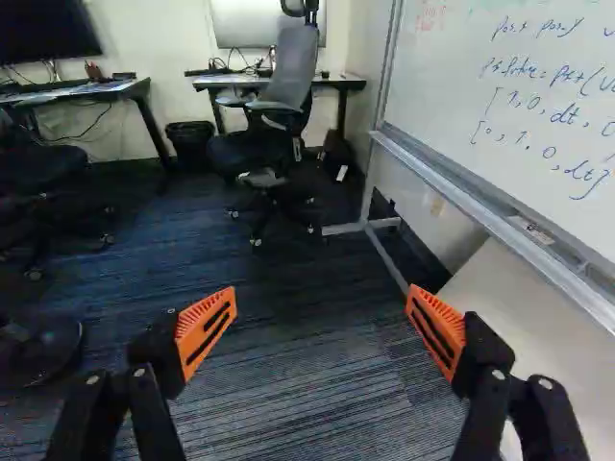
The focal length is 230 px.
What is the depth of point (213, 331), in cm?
15.7
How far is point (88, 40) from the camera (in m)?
1.466
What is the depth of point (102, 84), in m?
1.552
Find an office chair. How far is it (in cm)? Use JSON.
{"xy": [275, 106], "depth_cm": 94.2}
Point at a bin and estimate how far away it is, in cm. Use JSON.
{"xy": [190, 141], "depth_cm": 198.4}
